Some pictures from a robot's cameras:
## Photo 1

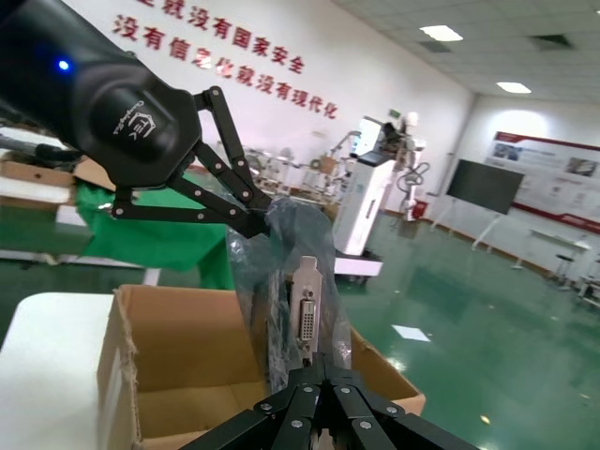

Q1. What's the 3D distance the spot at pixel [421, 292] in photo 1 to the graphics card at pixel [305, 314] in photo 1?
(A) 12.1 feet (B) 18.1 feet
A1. (A) 12.1 feet

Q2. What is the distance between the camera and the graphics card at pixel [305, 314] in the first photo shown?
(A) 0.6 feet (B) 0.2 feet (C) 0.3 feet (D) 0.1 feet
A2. (A) 0.6 feet

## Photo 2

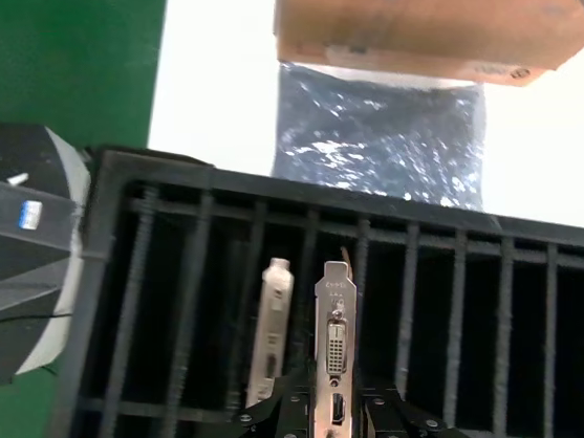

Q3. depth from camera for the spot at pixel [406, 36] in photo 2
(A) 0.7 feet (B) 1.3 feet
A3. (B) 1.3 feet

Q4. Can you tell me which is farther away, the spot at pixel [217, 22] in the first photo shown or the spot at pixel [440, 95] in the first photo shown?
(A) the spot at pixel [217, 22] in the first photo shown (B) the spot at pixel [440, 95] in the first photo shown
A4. (B) the spot at pixel [440, 95] in the first photo shown

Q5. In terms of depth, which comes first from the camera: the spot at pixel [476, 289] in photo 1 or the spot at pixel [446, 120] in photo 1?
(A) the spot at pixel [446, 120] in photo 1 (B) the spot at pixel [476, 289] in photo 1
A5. (B) the spot at pixel [476, 289] in photo 1

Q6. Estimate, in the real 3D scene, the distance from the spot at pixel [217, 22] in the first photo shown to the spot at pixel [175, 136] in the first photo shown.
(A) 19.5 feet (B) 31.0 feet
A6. (A) 19.5 feet

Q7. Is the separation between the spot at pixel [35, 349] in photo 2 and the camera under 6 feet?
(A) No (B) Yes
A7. (B) Yes

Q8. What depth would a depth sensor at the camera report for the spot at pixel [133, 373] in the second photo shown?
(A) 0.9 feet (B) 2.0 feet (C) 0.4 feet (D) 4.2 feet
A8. (A) 0.9 feet

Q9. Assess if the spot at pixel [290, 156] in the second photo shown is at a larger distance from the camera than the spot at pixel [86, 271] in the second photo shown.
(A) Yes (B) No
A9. (A) Yes

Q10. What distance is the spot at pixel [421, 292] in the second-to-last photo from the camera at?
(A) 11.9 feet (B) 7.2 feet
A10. (A) 11.9 feet

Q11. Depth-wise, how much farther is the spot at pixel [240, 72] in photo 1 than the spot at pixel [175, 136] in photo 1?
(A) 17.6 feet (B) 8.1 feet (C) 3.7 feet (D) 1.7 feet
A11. (A) 17.6 feet

